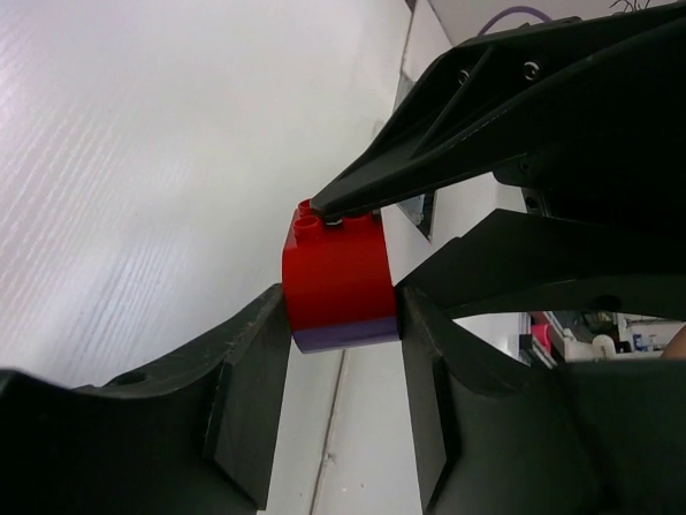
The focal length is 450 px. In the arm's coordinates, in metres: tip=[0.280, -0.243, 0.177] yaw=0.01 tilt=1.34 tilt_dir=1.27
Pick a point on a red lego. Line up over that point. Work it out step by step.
Red lego: at (338, 289)
Spot straight below the gripper: (102, 334)
Gap right in the image ≈ -0.016 m, after correcting for the viewing angle (in raw pixels, the point is right of the landing spot)
Gap up in the image ≈ -0.003 m
Image right, in the arm's axes = (cos(yaw), sin(yaw)) = (cos(0.01), sin(0.01)) = (1.000, 0.010)
Image up, in the arm's axes = (-sin(yaw), cos(yaw)) = (-0.010, 1.000)
Move = gap right · image right + gap up · image up = -0.016 · (1.000, 0.010) + (-0.003) · (-0.010, 1.000) = (-0.016, -0.003) m
Goal = tip + move = (0.280, -0.243) + (-0.016, -0.003) = (0.264, -0.246) m
Length of the move = √((-0.016)² + (-0.003)²) = 0.016 m
Lined up before the move (within 0.02 m)? 0.016 < 0.02, so yes
